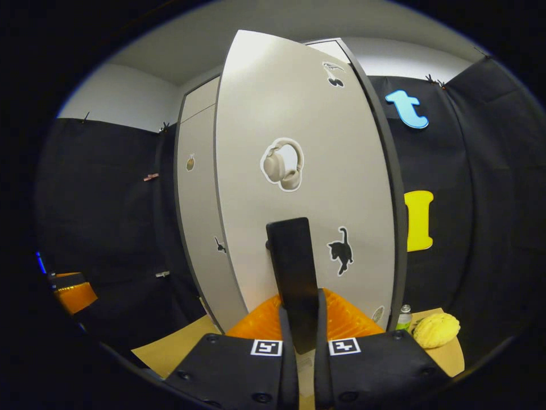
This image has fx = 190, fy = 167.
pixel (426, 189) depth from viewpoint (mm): 263
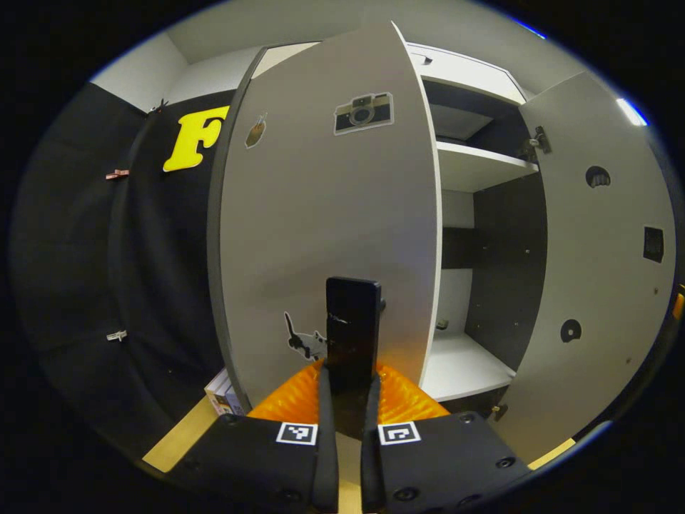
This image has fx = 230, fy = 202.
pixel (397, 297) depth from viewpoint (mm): 135
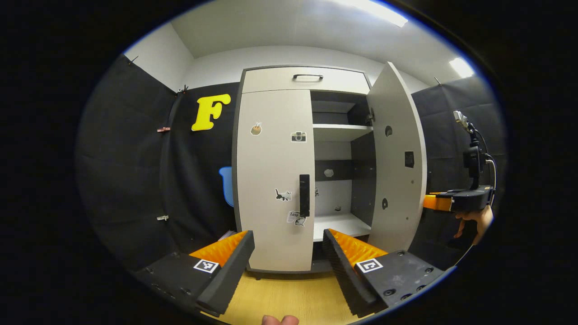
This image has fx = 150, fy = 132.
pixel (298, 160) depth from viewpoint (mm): 447
